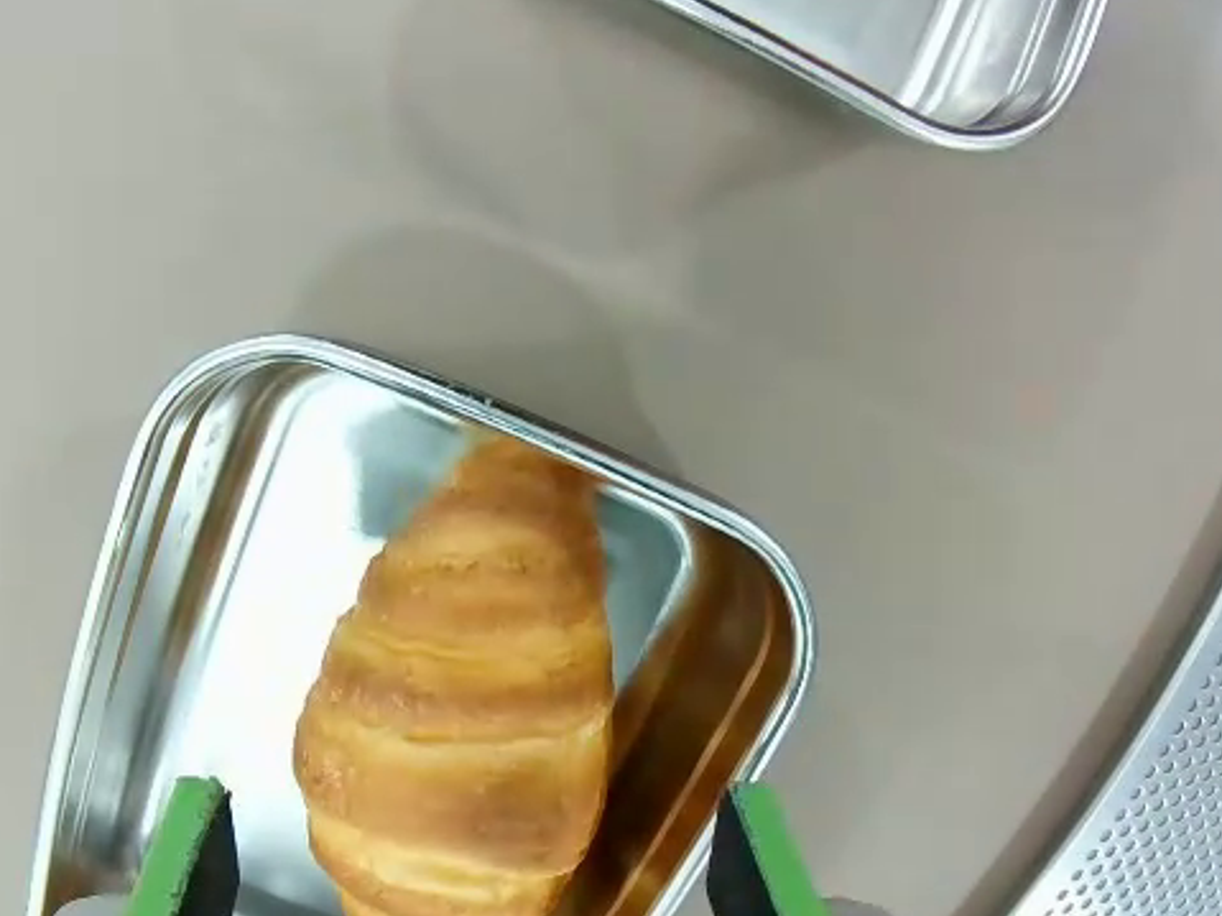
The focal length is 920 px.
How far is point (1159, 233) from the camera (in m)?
0.181
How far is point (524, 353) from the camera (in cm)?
19.9
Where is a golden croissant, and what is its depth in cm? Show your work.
Position in the image: (465, 708)
Endpoints: (323, 659), (608, 778)
Span in pixels = sqrt((608 - 323)^2 + (778 - 659)^2) = 309 px
Real span: about 6.5 cm
Distance from the camera = focal length * real span / span in pixels = 920 * 6.5 / 309 = 19.4 cm
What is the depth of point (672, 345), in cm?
19.7
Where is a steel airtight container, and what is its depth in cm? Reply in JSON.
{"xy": [141, 552], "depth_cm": 16.8}
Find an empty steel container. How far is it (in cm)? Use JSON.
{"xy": [871, 21], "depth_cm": 17.1}
